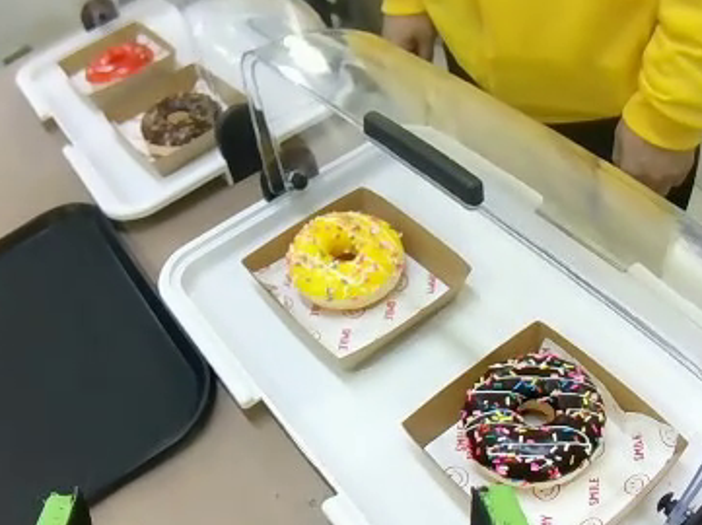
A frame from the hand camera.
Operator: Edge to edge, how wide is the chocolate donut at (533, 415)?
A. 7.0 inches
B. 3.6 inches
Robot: B
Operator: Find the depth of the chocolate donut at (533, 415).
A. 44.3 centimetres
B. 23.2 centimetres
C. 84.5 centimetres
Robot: A
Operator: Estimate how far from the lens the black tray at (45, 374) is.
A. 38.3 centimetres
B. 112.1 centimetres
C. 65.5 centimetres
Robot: C
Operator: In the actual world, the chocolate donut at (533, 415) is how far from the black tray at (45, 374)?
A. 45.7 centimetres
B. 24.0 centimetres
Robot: A
